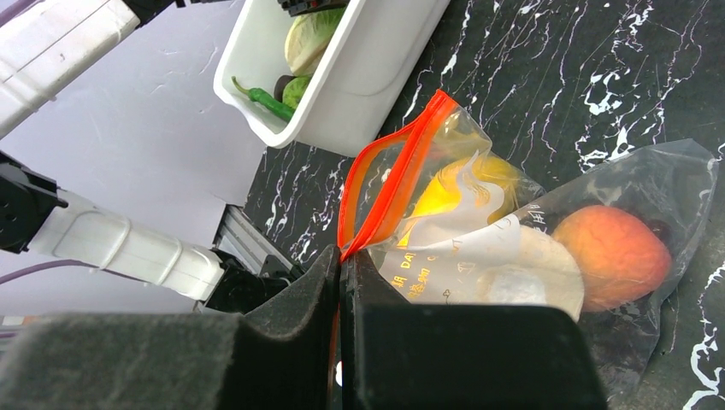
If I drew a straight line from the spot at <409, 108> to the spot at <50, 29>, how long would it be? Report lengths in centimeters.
37.6 centimeters

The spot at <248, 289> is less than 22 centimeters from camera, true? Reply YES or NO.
NO

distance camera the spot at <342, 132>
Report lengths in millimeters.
471 millimeters

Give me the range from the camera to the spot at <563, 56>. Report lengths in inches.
14.3 inches

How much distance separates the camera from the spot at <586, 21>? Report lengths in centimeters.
35.6 centimeters

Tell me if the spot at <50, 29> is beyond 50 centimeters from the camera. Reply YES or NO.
NO

